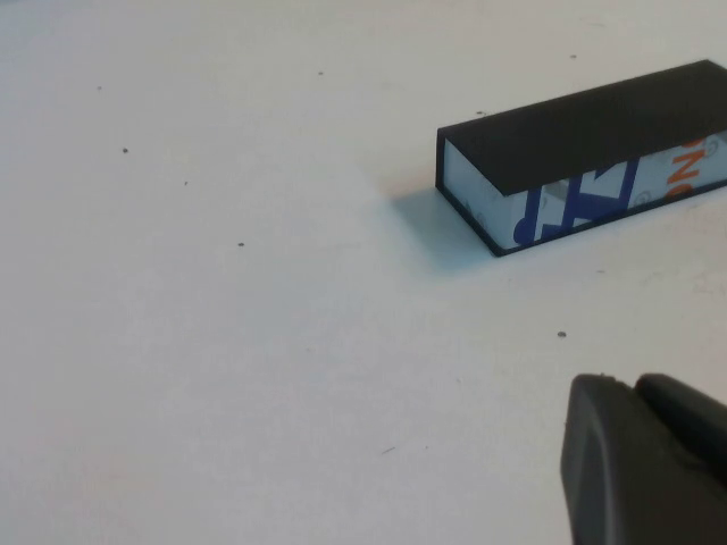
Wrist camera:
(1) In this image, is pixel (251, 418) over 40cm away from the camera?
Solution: No
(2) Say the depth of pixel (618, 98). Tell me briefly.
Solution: Relative to the camera, pixel (618, 98) sits at a depth of 35.2cm.
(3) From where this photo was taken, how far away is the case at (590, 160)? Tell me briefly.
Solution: The case at (590, 160) sits 31.8cm from the camera.
